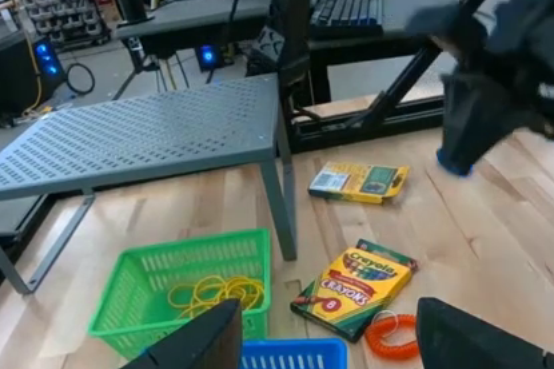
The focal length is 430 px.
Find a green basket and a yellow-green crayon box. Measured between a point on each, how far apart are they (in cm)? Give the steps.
Green basket: at (135, 314), depth ~ 41.8 cm
Yellow-green crayon box: at (361, 182), depth ~ 55.0 cm
Difference in the image plane ~ 28.0 cm
Depth difference = 55.0 - 41.8 = 13.2 cm
Total distance = sqrt(difference in the image plane**2 + depth difference**2) = sqrt(28.0**2 + 13.2**2) = 31.0 cm
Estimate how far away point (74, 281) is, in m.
0.505
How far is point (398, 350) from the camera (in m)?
0.349
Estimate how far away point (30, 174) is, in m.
0.425
